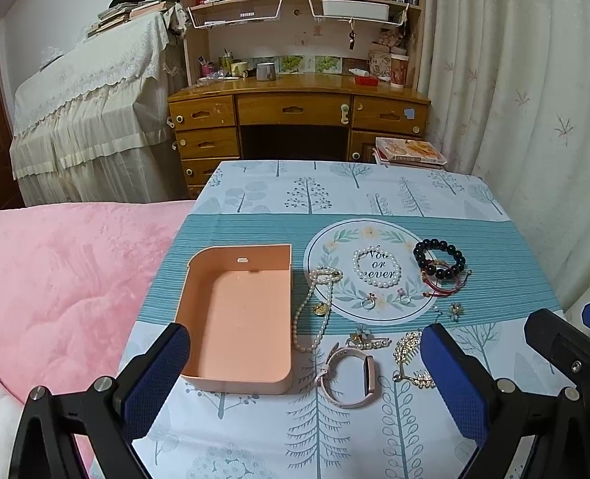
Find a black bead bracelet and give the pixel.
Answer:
(438, 259)

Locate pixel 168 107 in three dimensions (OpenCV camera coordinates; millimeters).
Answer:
(-628, -659, 1147)

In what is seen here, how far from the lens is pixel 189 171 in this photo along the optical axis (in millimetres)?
1334

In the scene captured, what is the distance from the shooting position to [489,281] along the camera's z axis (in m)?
0.35

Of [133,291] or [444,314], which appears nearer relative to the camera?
[444,314]

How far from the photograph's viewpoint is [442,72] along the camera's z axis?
2.892 ft

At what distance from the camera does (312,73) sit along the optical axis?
4.466 feet

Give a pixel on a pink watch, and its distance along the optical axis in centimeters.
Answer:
(349, 377), 26.5 centimeters

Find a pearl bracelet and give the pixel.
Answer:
(377,267)

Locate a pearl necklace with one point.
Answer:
(311, 316)

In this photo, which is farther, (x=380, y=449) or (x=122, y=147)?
(x=122, y=147)

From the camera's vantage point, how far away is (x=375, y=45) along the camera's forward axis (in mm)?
1193

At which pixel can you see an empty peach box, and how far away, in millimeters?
(237, 325), 315 millimeters

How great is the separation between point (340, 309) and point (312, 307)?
0.04 metres

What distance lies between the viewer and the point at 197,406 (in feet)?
0.79

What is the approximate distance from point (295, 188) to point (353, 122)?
0.73 meters

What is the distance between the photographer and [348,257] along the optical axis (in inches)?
15.65

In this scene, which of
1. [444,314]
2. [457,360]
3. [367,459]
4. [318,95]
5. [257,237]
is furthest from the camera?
[318,95]

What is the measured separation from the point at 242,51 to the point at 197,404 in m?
1.70

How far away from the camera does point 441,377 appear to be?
3.25 inches

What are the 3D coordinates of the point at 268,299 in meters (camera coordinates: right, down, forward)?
(-0.034, 0.076, 0.343)

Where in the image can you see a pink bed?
(45, 285)

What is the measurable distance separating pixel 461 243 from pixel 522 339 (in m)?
0.20
